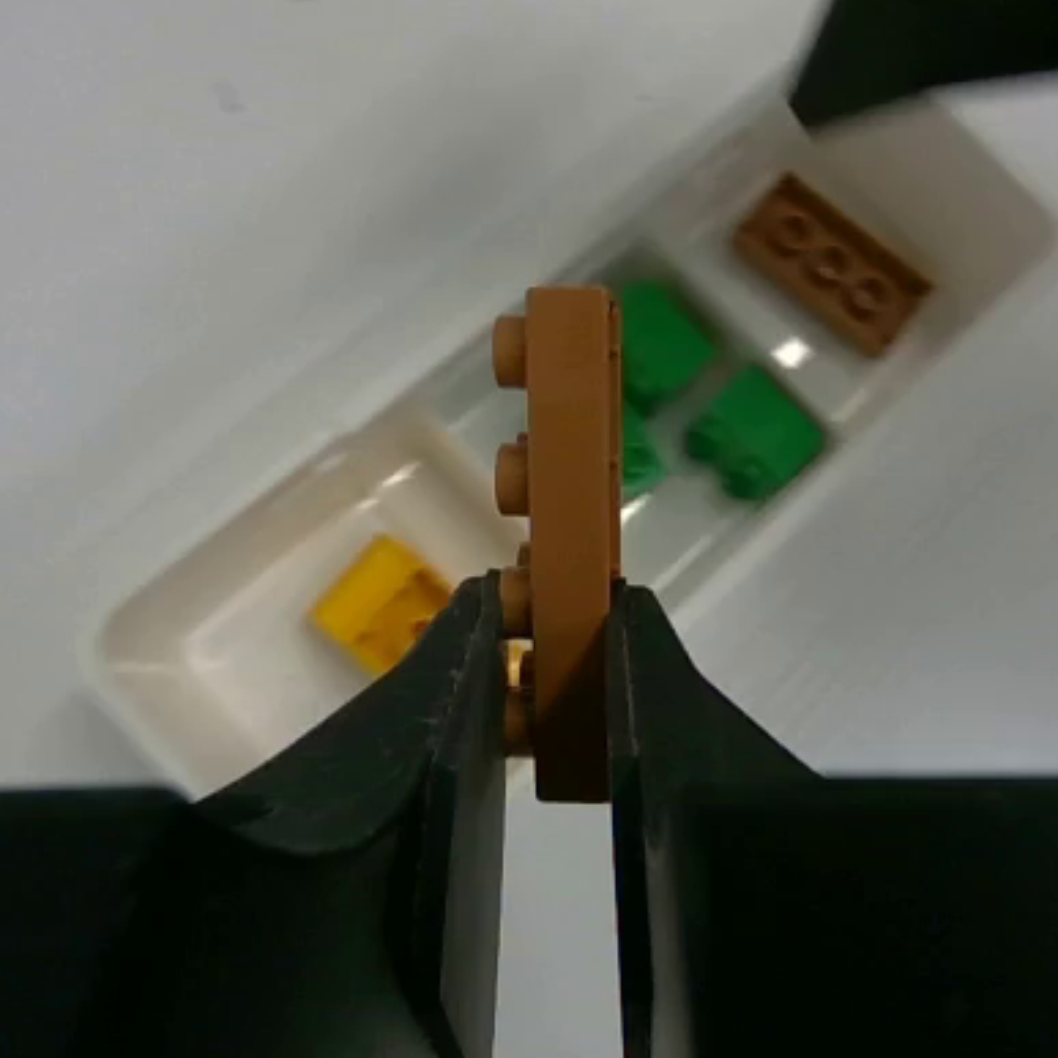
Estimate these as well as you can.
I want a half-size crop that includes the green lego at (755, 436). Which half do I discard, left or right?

left

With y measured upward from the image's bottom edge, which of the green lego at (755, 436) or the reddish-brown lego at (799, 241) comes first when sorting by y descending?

the reddish-brown lego

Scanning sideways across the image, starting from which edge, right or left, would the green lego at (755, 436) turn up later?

left

